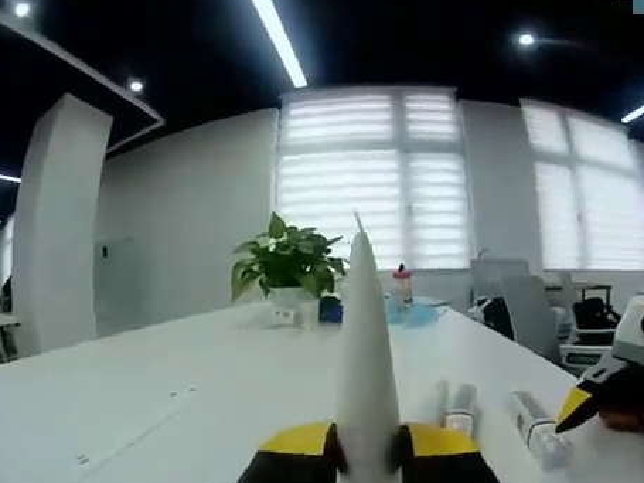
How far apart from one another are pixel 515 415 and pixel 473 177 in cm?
253.7

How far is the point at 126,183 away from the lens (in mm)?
2939

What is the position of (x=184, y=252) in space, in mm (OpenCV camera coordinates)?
(-1329, 71, 2682)

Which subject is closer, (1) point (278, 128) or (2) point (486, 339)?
(2) point (486, 339)

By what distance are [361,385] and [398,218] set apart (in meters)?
2.481

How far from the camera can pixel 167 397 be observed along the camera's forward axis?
0.356 m

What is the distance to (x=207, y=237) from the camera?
2661 mm

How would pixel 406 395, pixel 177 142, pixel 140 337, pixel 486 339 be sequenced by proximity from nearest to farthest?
pixel 406 395 < pixel 486 339 < pixel 140 337 < pixel 177 142

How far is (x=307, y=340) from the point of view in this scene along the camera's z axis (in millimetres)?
738

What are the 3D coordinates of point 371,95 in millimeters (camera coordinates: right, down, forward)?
(430, -1428, 2638)

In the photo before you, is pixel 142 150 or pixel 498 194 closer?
pixel 498 194

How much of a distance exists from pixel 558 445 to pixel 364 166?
8.452 ft

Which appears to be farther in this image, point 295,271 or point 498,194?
point 498,194

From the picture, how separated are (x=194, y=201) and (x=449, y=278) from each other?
2446mm

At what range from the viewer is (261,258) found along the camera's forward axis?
0.996 m

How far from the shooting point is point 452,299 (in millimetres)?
2300

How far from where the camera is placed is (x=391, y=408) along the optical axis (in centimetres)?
9.1

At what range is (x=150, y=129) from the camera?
9.362 feet

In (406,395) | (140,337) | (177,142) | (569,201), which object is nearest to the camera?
(406,395)

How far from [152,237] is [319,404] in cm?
301.5

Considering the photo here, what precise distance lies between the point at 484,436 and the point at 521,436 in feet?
0.130

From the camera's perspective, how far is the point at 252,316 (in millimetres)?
1204

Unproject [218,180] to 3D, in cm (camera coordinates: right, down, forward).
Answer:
(-99.3, -59.9, 272.2)
